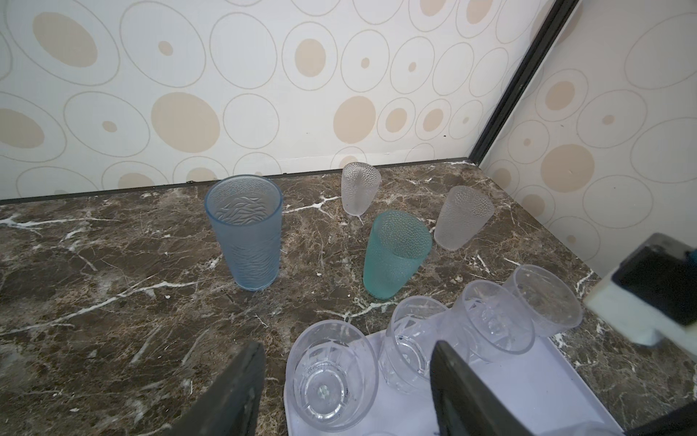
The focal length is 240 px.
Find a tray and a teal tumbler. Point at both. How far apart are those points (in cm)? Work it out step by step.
Tray: at (536, 383), depth: about 32.6 cm
Teal tumbler: at (405, 233), depth: about 34.7 cm
Difference across the image: about 25.2 cm
Depth difference = 34.7 - 32.6 = 2.1 cm
Total distance = sqrt(difference across the image^2 + depth difference^2) = sqrt(25.2^2 + 2.1^2) = 25.3 cm
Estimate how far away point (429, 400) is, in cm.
29.3
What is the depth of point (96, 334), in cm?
28.9
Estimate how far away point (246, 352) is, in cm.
8.6
